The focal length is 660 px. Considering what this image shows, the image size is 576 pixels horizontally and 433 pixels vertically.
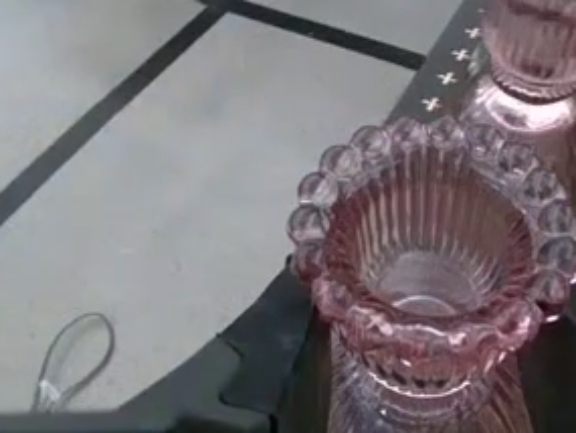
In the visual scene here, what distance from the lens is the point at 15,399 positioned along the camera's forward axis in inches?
49.57

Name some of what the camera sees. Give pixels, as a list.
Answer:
- pink ribbed glass holder (427, 262)

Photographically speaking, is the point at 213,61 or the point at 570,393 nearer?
the point at 570,393

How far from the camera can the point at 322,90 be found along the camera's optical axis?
1679 mm

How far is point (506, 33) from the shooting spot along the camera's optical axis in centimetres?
13.9

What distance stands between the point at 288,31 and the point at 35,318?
99.4cm

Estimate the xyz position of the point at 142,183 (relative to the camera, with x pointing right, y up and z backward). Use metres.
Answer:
(-0.327, 0.078, -1.544)

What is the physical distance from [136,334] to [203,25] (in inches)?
37.98

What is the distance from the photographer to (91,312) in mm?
1349

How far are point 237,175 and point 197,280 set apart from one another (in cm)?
28.4

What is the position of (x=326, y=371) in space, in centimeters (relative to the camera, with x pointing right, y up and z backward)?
(0.5, -2.1, -9.0)

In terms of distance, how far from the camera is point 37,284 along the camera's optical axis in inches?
55.20

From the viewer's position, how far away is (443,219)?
3.76 inches

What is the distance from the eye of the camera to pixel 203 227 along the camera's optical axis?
1.450m

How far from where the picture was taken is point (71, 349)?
1.305m

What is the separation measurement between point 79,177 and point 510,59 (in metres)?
1.519

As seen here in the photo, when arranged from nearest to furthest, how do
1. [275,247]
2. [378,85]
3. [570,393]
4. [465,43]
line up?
[570,393], [465,43], [275,247], [378,85]

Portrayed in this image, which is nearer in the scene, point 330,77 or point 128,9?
point 330,77
